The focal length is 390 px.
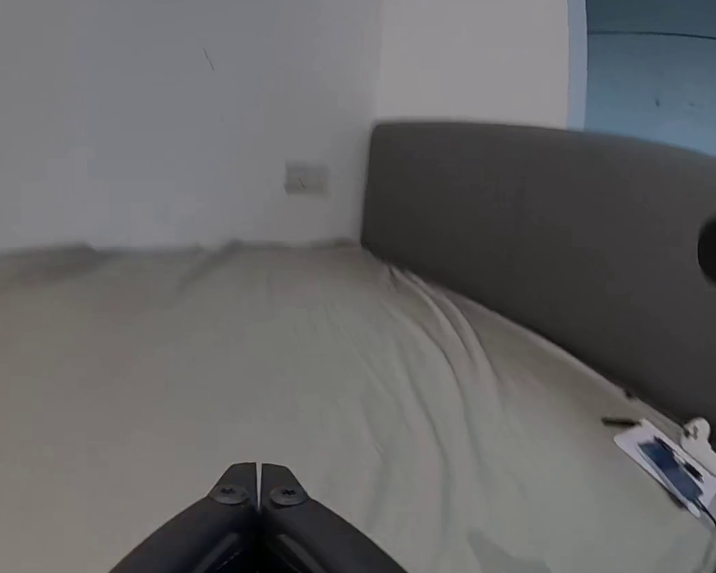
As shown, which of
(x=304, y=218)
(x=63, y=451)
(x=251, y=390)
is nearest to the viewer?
(x=63, y=451)

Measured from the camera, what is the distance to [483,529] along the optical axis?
0.388m

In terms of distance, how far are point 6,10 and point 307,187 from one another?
1259mm

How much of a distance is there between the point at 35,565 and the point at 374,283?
3.448 feet

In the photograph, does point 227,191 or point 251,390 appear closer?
point 251,390

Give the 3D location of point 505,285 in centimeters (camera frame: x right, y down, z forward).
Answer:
(39.5, -0.3, 101.5)

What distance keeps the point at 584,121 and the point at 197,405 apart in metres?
1.134

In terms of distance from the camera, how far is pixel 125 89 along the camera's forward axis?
98.8 cm

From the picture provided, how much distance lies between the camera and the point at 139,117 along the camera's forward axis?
1.043m

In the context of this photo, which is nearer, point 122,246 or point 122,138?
point 122,138

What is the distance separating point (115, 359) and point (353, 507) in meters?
0.458

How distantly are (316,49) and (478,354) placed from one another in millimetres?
1179

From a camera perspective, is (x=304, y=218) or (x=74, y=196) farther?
(x=304, y=218)

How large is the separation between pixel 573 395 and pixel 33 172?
1.556 metres

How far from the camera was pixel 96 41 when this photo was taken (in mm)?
877

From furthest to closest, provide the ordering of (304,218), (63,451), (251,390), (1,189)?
1. (304,218)
2. (1,189)
3. (251,390)
4. (63,451)

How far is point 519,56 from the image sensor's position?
0.944m

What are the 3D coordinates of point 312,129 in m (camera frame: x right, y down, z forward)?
(-0.150, -0.581, 1.380)

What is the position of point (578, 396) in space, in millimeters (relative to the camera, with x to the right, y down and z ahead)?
(446, 208, 695)

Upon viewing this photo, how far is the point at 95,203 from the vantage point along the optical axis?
1050 mm

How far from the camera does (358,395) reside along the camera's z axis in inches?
24.08

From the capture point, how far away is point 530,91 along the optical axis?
0.942m

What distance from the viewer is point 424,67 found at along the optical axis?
1.256 metres
